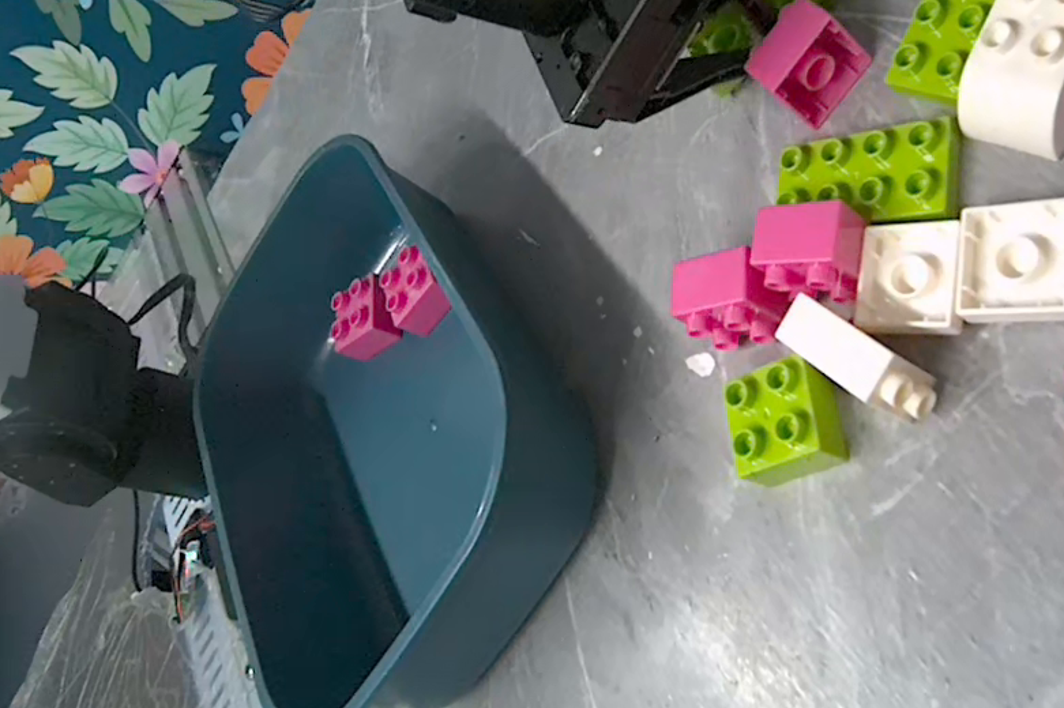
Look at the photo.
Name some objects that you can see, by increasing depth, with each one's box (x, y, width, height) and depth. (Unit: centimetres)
- white toy brick: [777, 294, 159, 128], 26.8 cm
- green toy brick: [723, 359, 127, 127], 29.1 cm
- green toy brick: [777, 117, 183, 106], 29.8 cm
- pink toy brick: [672, 248, 120, 103], 30.9 cm
- pink toy brick: [380, 246, 71, 90], 45.3 cm
- pink toy brick: [331, 276, 70, 85], 47.4 cm

